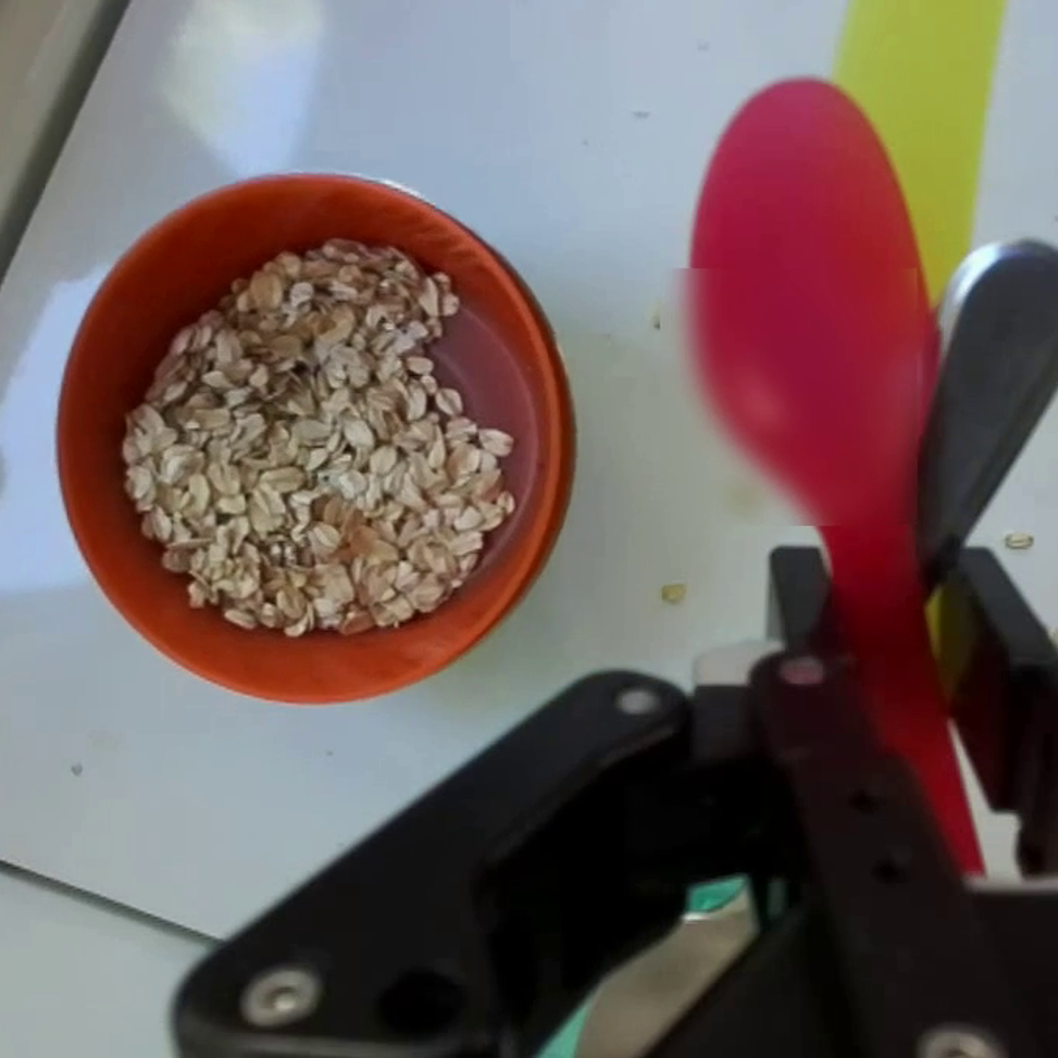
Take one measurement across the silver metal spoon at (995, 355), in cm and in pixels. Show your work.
Actual span: about 4.1 cm
Edges: (919, 508), (1051, 245)
Span in pixels = sqrt((1051 - 919)^2 + (508 - 245)^2) = 294 px
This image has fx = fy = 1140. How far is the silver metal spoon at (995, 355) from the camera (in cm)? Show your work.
Distance = focal length * actual span / span in pixels = 1140 * 4.1 / 294 = 15.9 cm
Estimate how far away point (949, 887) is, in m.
0.09
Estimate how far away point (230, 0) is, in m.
0.33
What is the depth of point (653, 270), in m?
0.34
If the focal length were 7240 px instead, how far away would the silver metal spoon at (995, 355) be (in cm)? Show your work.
Distance = focal length * actual span / span in pixels = 7240 * 4.1 / 294 = 101.0 cm
